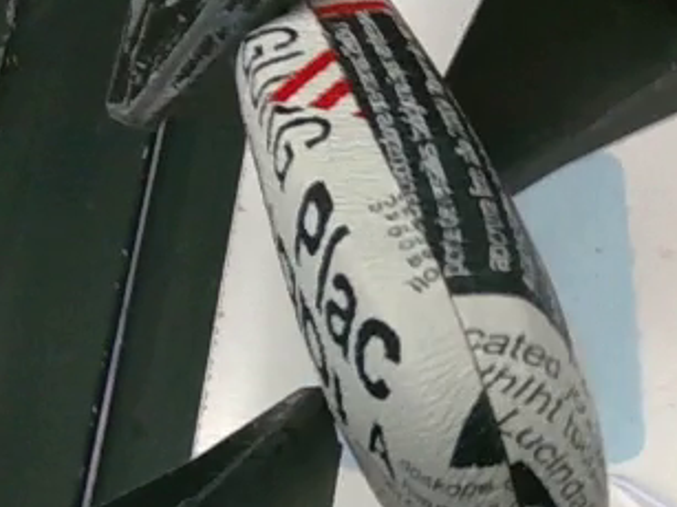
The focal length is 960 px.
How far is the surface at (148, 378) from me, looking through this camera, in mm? 384 mm
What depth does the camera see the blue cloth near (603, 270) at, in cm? 40.0 cm
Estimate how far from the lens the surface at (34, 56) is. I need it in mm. 415 mm
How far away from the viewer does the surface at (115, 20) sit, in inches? 16.6 in
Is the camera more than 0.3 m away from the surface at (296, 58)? no
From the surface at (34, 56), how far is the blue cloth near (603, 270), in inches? 9.8 in
